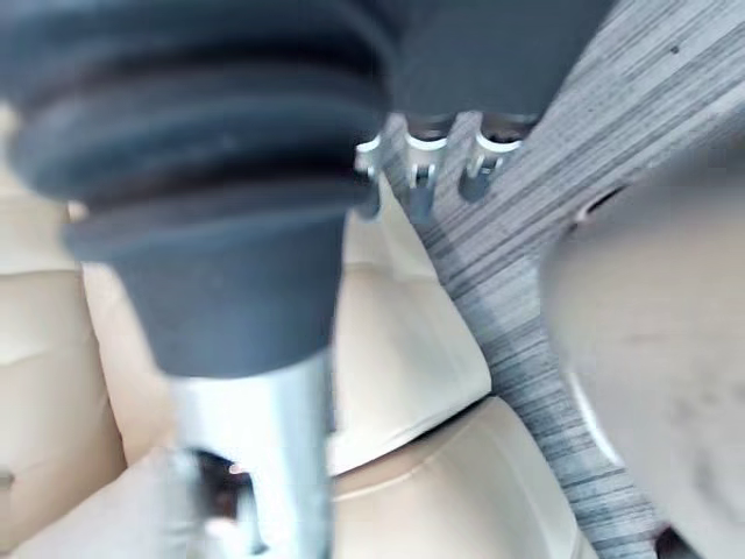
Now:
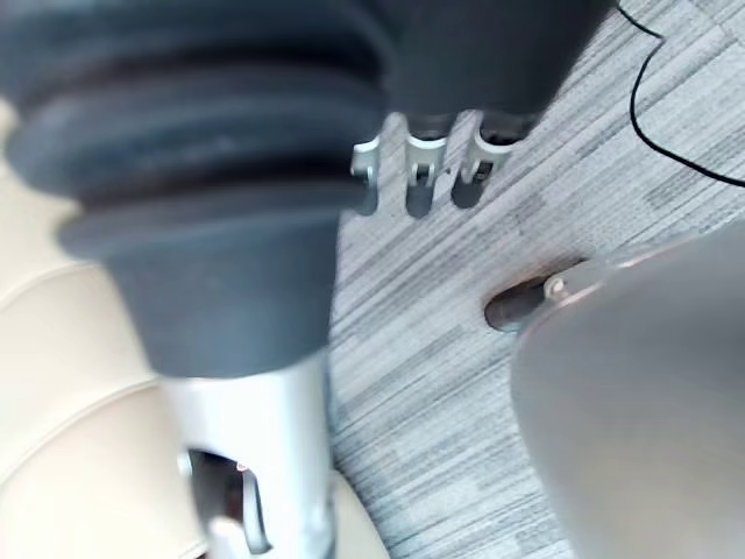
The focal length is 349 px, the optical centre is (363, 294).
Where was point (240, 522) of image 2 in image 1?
moved
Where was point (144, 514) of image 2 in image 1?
[360, 392]
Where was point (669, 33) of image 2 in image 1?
out of view
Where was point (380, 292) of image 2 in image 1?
[564, 208]
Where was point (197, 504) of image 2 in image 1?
on the gripper
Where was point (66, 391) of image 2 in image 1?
hidden
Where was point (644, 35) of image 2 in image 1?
out of view
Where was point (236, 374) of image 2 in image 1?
on the gripper
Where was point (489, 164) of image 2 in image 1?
on the gripper
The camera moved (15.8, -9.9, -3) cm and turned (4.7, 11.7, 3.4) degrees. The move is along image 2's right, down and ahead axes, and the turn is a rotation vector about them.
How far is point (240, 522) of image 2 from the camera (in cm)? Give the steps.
Same point in image 1: it moved, so can't triangulate
Estimated depth: about 7.7 cm
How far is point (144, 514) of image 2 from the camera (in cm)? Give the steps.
Same point in image 1: (360, 392)
Lens distortion: small
Corrected for the turn = (360, 392) rotated by (-4.7, -11.7, -3.4) degrees = (294, 428)
Shift in x = 294 - 144 = 150 px
Pixels from centre = 294 - 363 = -69 px
Depth = (focal length * move right - pixels from centre * move ahead) / shift = (349 * 15.8 - (-69) * (-3)) / 150 = (5514.2 - 207) / 150 = 5307.2 / 150 = 35.4 cm
